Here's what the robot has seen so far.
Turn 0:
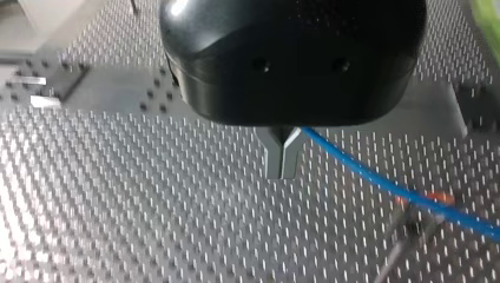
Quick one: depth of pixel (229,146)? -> About 471 millimeters.
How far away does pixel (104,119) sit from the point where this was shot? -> About 516 millimeters.
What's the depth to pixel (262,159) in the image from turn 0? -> About 453 millimeters.
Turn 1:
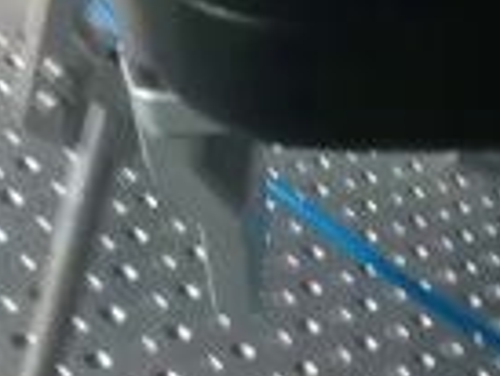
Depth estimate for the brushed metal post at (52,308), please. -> About 235 millimeters.
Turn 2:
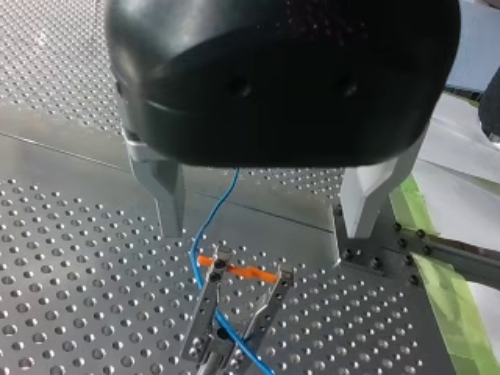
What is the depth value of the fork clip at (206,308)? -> About 193 millimeters.
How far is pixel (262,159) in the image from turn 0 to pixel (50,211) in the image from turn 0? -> About 255 millimeters.
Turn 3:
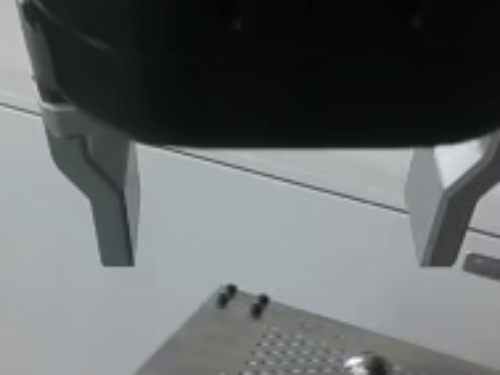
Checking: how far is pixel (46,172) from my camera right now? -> About 1238 millimeters.
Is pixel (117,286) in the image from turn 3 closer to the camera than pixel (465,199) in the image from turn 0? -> No.
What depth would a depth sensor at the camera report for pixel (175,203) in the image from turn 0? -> About 414 millimeters.
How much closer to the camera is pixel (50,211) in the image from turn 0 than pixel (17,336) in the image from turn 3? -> 886 millimeters.
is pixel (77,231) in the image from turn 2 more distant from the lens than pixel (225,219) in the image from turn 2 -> No.
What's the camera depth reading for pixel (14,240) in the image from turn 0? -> About 391 millimeters.
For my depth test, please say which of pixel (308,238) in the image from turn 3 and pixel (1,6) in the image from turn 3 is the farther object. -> Pixel (1,6) in the image from turn 3.
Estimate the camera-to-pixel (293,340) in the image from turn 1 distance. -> About 345 millimeters.
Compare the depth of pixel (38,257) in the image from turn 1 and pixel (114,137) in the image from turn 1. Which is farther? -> Pixel (38,257) in the image from turn 1.
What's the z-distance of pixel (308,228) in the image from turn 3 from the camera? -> About 1172 millimeters.
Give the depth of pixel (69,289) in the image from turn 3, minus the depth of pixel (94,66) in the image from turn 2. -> 594 millimeters.
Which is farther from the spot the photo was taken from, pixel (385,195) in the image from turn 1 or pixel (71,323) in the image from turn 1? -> Pixel (385,195) in the image from turn 1.
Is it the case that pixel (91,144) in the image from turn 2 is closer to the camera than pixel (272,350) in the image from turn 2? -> No.
